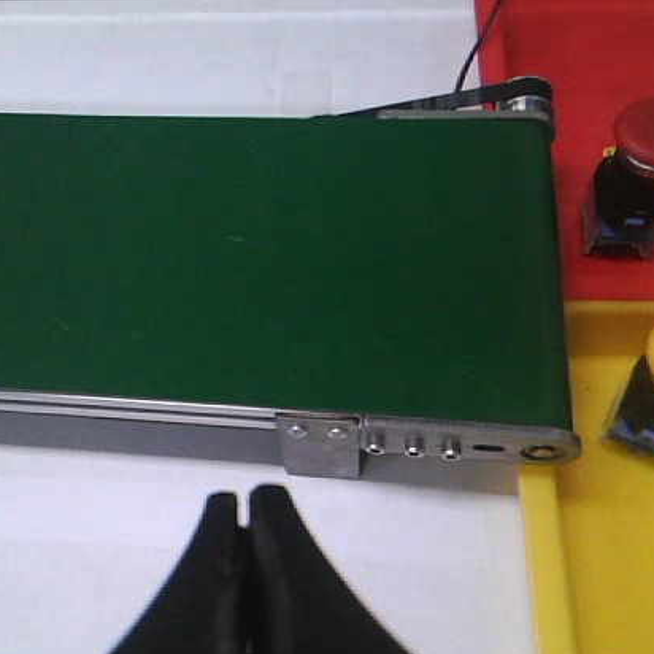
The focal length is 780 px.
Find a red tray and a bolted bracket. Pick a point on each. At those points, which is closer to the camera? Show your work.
Red tray: at (621, 38), depth ~ 46.5 cm
Bolted bracket: at (318, 442), depth ~ 32.2 cm
Depths: 32.2 < 46.5
Answer: bolted bracket
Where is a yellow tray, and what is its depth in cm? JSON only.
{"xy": [638, 542], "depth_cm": 33.6}
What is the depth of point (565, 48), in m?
0.466
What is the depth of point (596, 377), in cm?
37.2
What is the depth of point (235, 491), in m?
0.368
